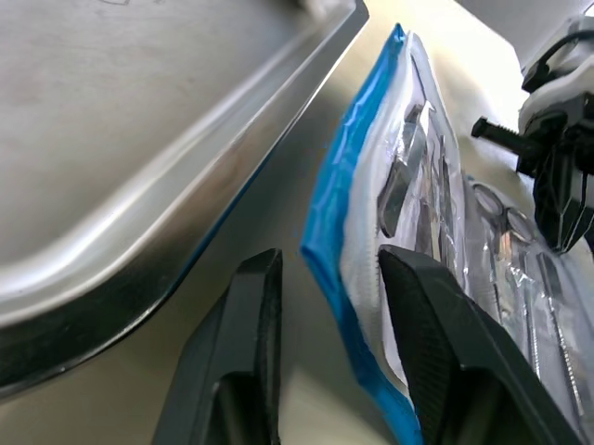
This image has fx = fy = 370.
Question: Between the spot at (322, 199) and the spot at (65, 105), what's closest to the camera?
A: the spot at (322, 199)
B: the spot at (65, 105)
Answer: A: the spot at (322, 199)

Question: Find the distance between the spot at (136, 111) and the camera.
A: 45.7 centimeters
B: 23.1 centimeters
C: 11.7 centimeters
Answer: C: 11.7 centimeters

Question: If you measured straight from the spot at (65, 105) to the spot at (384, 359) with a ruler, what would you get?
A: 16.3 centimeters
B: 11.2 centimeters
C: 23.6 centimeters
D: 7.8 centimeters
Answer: B: 11.2 centimeters

